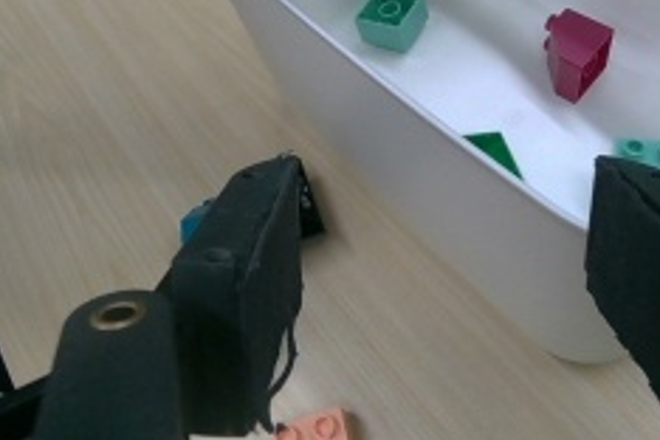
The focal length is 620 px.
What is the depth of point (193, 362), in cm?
7.3
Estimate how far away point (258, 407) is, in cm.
7.7
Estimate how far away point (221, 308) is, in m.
0.071
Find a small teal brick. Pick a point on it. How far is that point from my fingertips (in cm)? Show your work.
Where the fingertips would meet: at (439, 196), depth ≈ 11.2 cm
Small teal brick: at (390, 21), depth ≈ 36.7 cm
Ahead = object depth - fingertip depth = 36.7 - 11.2 = 25.5 cm
Right of the fingertips ≈ -0.9 cm
Down from the fingertips ≈ -9.0 cm
Straight-line distance = √(ahead² + right² + down²) = √(25.5² + (-0.9)² + (-9.0)²) = 27.1 cm
